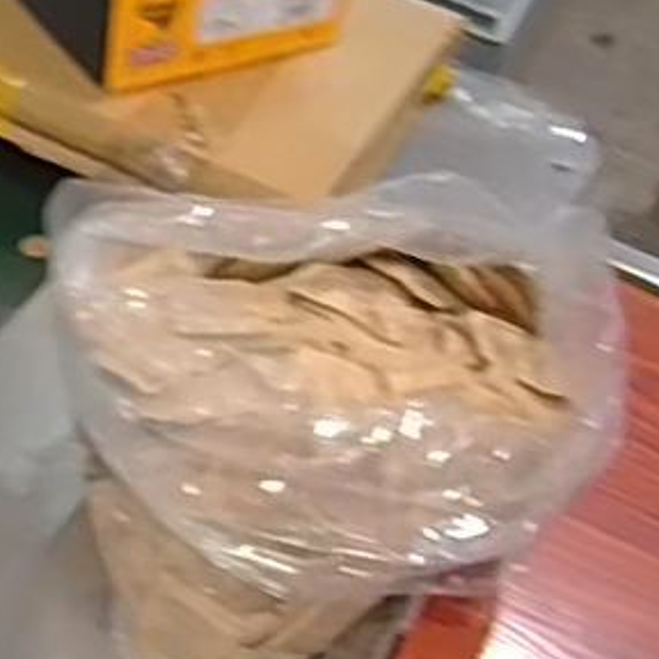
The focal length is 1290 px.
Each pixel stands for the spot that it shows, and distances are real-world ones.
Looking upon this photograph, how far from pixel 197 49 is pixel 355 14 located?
149 millimetres

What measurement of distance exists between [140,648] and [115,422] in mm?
116

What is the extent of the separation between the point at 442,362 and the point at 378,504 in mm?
114

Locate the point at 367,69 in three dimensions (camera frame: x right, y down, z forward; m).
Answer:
(0.027, -0.192, 0.980)

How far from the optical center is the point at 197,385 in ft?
2.03

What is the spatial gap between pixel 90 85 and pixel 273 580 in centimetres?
44.4

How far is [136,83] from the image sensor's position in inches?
35.53

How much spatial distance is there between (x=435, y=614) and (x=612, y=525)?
12.3 cm

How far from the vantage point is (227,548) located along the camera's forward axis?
0.58 meters

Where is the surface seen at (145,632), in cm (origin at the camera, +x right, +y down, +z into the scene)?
(-9.1, 14.9, 62.5)

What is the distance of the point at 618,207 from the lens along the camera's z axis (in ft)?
7.57

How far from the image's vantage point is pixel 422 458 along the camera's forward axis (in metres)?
0.59

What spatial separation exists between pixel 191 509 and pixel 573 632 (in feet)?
0.74

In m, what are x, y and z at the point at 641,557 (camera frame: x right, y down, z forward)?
(0.172, 0.126, 0.720)

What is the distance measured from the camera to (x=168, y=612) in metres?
0.62

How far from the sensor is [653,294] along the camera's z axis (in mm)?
892

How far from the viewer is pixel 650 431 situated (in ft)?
2.62

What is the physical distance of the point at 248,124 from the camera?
2.973 feet
